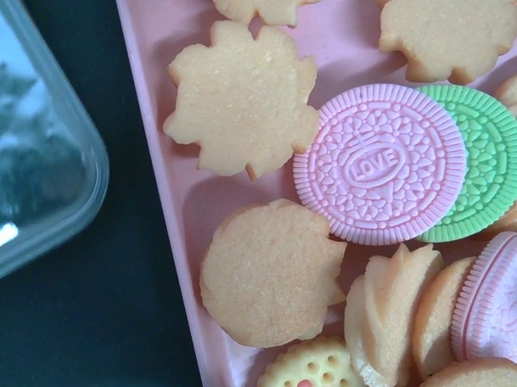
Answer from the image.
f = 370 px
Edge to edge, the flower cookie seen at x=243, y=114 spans 37 mm.
